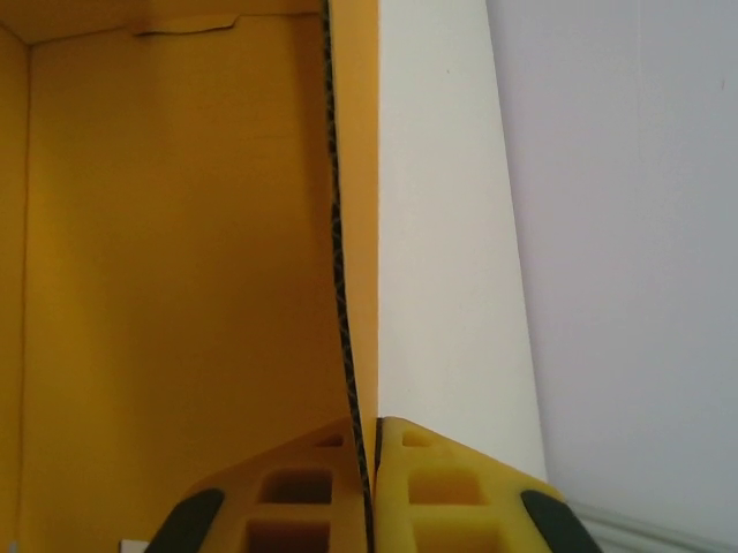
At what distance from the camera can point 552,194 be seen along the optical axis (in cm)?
45.5

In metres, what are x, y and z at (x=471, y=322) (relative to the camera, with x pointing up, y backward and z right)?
(-0.039, -0.383, 0.084)

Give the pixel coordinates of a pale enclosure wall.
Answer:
(634,230)

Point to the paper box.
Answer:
(174,230)

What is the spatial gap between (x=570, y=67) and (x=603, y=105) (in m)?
0.04

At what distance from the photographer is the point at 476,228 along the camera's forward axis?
0.39 m

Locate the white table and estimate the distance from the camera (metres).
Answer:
(438, 230), 0.333 metres

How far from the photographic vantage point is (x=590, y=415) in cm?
53.7

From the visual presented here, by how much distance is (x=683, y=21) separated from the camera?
0.34 metres

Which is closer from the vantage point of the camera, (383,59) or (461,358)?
(383,59)

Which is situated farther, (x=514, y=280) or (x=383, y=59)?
(x=514, y=280)

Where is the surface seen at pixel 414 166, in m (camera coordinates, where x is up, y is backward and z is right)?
(0.074, -0.303, 0.029)

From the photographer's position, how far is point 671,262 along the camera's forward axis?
0.41 m

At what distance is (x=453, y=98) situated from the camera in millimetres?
351

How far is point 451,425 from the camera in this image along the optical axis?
1.159ft

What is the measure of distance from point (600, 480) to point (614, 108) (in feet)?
1.49

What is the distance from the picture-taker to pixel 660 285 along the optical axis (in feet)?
1.41

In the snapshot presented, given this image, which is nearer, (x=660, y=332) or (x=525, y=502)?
(x=525, y=502)

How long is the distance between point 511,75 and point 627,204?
16.5cm

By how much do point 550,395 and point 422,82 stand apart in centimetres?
42.1
